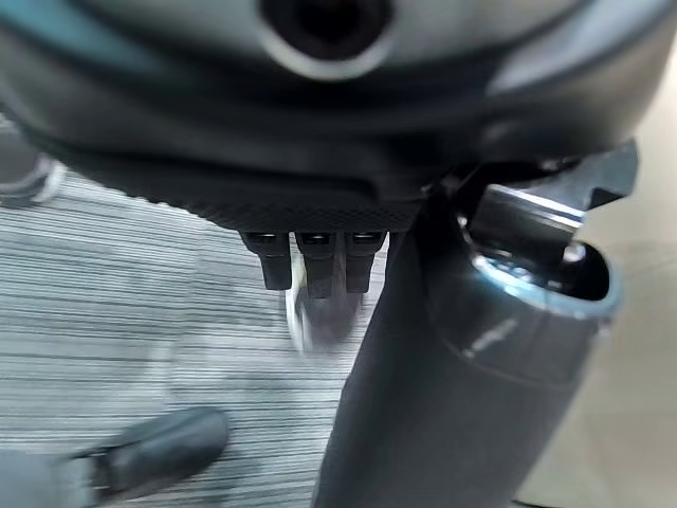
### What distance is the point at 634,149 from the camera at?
Approx. 6.6 centimetres.

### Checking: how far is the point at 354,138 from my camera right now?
Approx. 5.5 centimetres.

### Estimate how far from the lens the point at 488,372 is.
Approx. 6.3 centimetres.

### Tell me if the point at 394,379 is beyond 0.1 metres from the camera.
No.

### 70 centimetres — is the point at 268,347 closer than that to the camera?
Yes.

